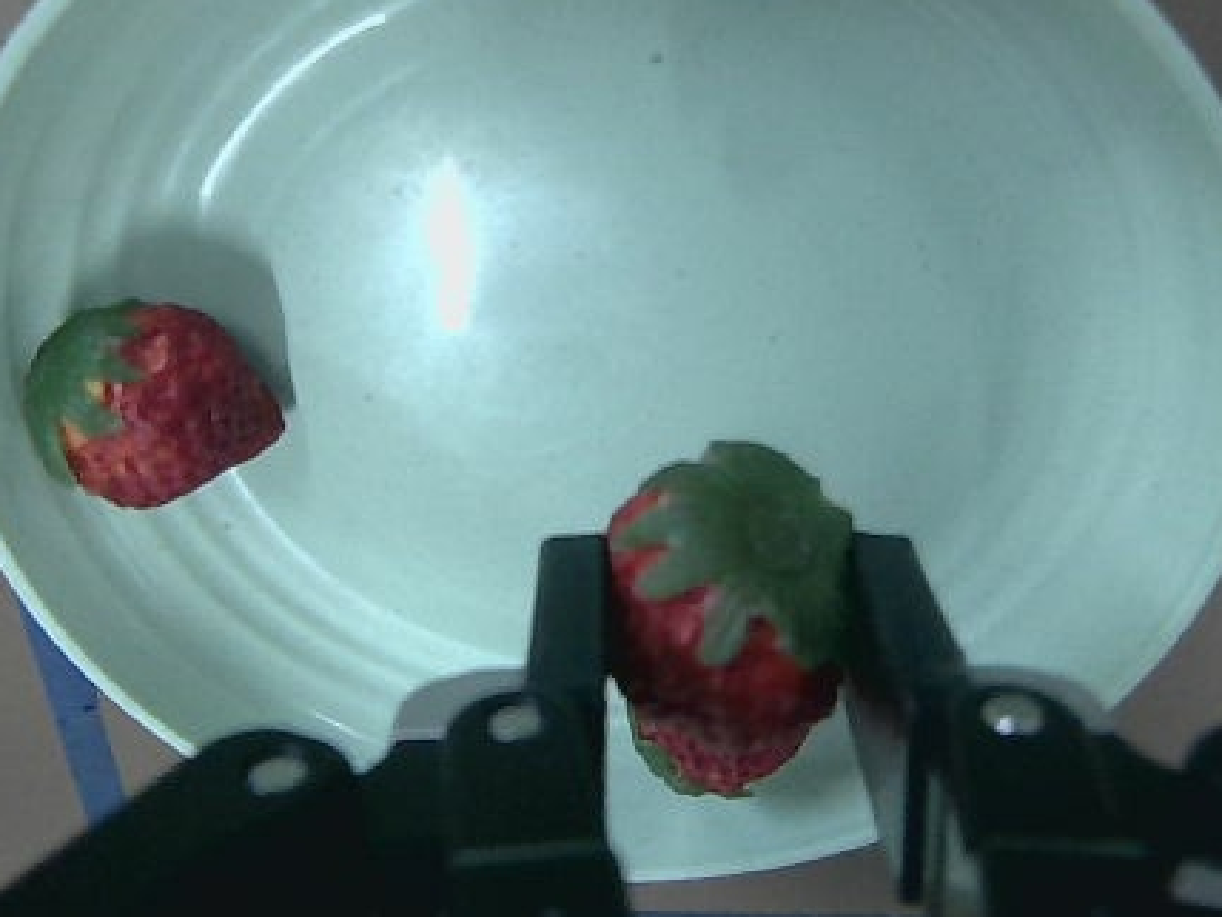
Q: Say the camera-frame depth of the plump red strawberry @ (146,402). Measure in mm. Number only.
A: 193
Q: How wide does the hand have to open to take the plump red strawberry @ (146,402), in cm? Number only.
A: 3.1
